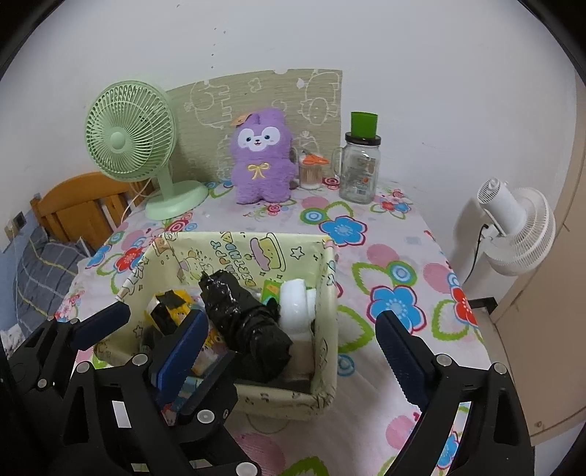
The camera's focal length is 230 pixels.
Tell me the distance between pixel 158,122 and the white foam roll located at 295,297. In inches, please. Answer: 14.5
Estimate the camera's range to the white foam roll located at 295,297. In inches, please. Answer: 8.1
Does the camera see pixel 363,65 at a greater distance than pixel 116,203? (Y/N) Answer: N
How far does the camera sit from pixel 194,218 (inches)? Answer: 17.4
